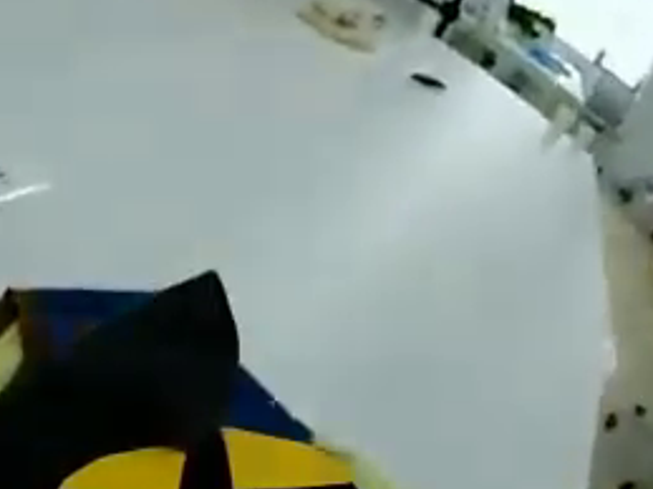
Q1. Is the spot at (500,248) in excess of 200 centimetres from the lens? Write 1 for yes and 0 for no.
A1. 0

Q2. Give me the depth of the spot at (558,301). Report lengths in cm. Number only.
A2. 70.5

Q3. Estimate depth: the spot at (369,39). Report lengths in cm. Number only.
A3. 117.3

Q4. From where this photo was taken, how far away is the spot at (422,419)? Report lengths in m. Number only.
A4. 0.419

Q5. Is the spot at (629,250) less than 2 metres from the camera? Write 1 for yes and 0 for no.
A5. 0

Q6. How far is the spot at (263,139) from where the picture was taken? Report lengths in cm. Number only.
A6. 61.9

